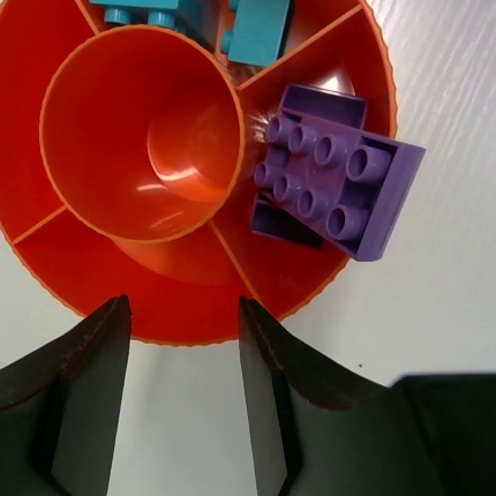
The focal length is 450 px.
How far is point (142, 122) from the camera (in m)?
0.205
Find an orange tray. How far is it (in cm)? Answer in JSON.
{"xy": [118, 148], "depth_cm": 18.8}
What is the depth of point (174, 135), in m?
0.216
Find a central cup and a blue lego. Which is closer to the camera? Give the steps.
Central cup: at (143, 117), depth ≈ 20.2 cm
Blue lego: at (261, 5), depth ≈ 16.8 cm
Depths: 16.8 < 20.2
Answer: blue lego
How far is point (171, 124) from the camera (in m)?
0.214
